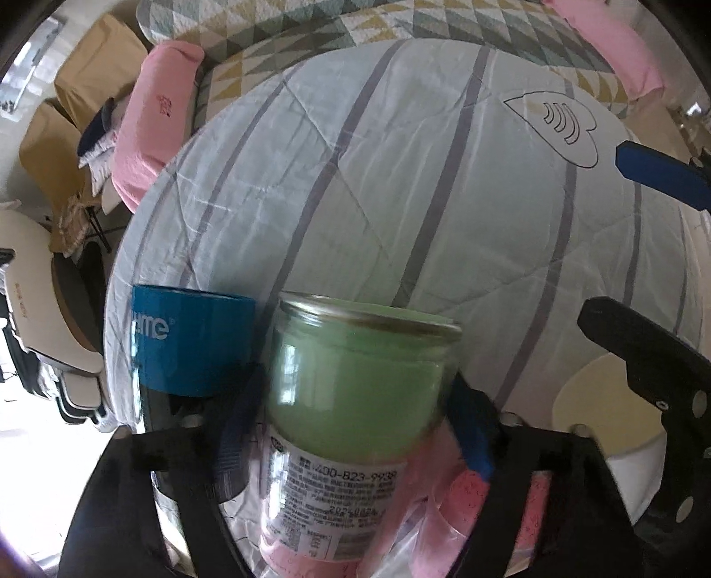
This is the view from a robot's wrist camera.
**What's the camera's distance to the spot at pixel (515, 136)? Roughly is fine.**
roughly 0.11 metres

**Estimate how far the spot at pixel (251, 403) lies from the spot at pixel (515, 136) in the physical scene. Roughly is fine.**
roughly 0.18 metres

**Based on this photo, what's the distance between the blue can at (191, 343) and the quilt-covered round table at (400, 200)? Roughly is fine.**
roughly 0.11 metres

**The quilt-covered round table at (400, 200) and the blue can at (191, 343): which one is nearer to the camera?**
the blue can

